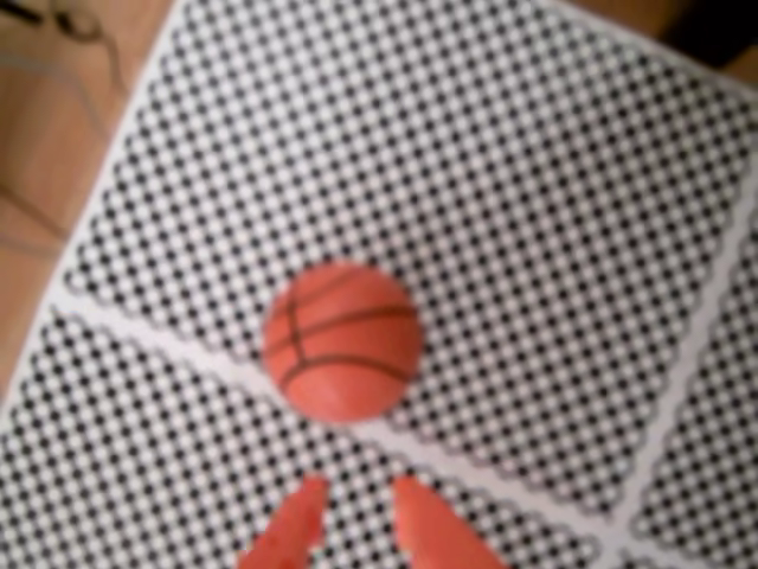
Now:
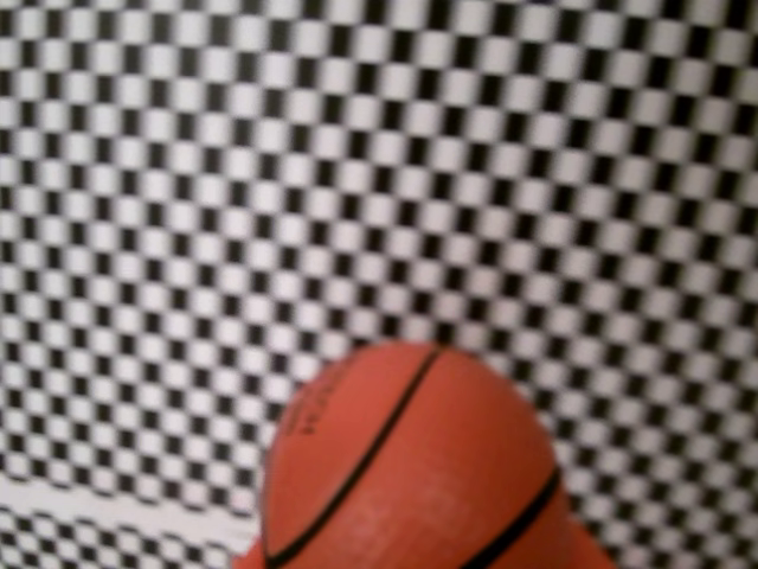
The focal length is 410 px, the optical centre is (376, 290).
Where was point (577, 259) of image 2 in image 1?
[451, 257]
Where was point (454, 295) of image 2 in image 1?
[388, 258]
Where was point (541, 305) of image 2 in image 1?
[430, 276]
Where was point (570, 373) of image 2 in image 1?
[436, 319]
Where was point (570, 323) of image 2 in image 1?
[441, 290]
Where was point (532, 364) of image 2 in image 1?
[418, 308]
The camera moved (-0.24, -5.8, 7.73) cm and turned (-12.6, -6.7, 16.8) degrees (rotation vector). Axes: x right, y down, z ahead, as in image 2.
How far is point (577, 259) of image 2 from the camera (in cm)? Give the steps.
Same point in image 1: (451, 257)
Lens distortion: small
Corrected for the turn = (451, 257) rotated by (12.6, 6.7, -16.8) degrees = (479, 132)
Parallax in y = 132 − 259 = -127 px
Pixels from centre = 132 − 290 = -158 px
Depth = (focal length × move down − pixels from centre × move ahead) / parallax = (410 × (-5.8) − (-158) × 7.73) / (-127) = (-2378 − (-1221.34)) / (-127) = -1156.66 / (-127) = 9.1 cm
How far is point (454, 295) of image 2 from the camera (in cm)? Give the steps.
Same point in image 1: (388, 258)
Lens distortion: small
Corrected for the turn = (388, 258) rotated by (12.6, 6.7, -16.8) degrees = (413, 155)
Parallax in y = 155 − 295 = -140 px
Pixels from centre = 155 − 290 = -135 px
Depth = (focal length × move down − pixels from centre × move ahead) / parallax = (410 × (-5.8) − (-135) × 7.73) / (-140) = (-2378 − (-1043.55)) / (-140) = -1334.45 / (-140) = 9.5 cm
